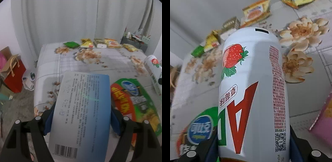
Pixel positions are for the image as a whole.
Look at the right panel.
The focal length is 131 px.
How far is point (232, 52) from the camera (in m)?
0.109
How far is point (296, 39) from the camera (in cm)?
21.3
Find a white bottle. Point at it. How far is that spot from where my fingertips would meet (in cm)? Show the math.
Where the fingertips would meet: at (255, 134), depth ≈ 12.9 cm
White bottle: at (253, 106), depth ≈ 8.9 cm
Ahead = object depth - fingertip depth = 8.9 - 12.9 = -4.0 cm
Right of the fingertips ≈ -0.2 cm
Down from the fingertips ≈ -3.1 cm
Distance = √(ahead² + right² + down²) = √((-4.0)² + (-0.2)² + (-3.1)²) = 5.1 cm
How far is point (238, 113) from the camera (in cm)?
8.9
